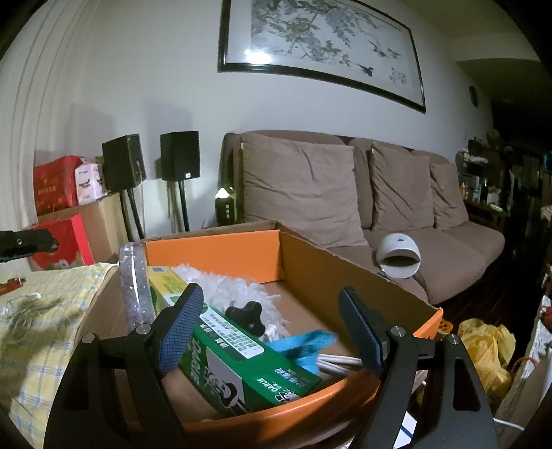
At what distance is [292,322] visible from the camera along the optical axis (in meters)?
0.256

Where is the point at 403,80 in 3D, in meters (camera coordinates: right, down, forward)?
(1.075, -1.205, 1.145)

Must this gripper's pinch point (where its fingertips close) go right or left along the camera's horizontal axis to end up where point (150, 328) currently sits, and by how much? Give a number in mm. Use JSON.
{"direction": "left", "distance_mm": 51}

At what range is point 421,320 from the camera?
0.423 feet

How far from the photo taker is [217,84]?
3.029 ft

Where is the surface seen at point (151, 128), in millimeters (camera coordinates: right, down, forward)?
(-632, -535, 907)

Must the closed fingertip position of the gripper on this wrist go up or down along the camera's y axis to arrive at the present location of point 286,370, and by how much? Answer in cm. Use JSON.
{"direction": "down", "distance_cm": 5.4}

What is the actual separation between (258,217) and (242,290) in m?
0.599

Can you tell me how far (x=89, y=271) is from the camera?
29.5cm

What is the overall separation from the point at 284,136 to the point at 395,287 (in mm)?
932

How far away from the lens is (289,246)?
0.347 m

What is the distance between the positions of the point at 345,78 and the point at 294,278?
135.9 centimetres

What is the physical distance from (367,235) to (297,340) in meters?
0.938

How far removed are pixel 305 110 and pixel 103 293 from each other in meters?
1.237

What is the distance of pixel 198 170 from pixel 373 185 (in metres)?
0.883

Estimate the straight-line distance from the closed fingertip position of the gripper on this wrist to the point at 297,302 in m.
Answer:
0.195

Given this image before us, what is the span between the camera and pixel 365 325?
0.252 ft

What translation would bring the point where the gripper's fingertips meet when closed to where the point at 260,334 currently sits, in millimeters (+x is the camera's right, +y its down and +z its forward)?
(-11, 64, 56)

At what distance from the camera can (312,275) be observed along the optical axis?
290 mm

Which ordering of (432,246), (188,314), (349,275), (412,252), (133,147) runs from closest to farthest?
1. (188,314)
2. (349,275)
3. (412,252)
4. (133,147)
5. (432,246)

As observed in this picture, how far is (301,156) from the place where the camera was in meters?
0.887

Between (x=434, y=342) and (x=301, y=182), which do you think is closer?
(x=434, y=342)

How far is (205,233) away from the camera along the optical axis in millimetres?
349

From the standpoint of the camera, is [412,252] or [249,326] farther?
[412,252]

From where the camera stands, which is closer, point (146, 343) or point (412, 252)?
point (146, 343)

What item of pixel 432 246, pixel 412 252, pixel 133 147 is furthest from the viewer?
pixel 432 246

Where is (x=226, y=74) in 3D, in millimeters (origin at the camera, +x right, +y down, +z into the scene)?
(-240, -839, 915)
